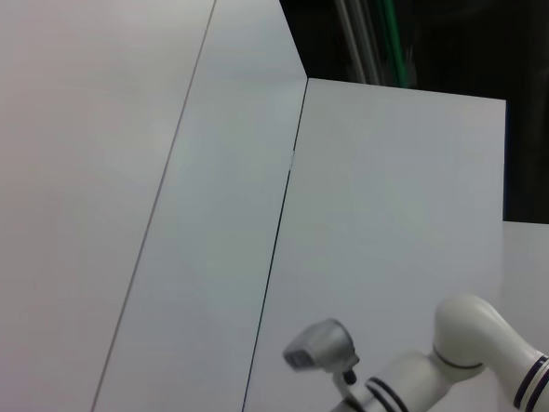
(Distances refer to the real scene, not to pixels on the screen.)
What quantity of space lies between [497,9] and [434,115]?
2.20m

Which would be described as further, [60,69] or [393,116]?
[393,116]

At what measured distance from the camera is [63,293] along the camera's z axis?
48.9 cm

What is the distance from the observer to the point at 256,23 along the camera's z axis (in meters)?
0.89

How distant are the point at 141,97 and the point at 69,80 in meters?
0.11

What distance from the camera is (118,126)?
1.805ft

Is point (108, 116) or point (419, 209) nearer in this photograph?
point (108, 116)

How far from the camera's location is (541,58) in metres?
3.12

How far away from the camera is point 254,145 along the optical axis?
90.4cm

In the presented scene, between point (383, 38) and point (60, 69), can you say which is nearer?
point (60, 69)

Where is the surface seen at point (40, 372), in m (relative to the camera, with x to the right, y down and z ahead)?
(-0.194, 0.139, 0.469)

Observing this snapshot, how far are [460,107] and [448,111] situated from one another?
0.02 m

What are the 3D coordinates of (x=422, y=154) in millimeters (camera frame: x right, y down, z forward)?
(278, -96, 1074)

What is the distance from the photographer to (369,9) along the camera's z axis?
107.90 inches

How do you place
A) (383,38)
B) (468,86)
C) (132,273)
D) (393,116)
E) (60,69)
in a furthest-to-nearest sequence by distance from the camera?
(468,86)
(383,38)
(393,116)
(132,273)
(60,69)

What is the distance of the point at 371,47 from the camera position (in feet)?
9.54

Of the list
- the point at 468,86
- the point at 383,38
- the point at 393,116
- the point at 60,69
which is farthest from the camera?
the point at 468,86

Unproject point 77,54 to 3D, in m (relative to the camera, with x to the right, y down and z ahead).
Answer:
(-0.170, -0.131, 0.490)

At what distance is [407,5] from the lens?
2.93 meters

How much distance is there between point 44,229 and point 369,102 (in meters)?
0.81

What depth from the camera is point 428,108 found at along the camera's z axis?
1121 mm

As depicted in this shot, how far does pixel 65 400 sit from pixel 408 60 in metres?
3.10

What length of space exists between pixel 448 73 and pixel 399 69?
59.1 cm
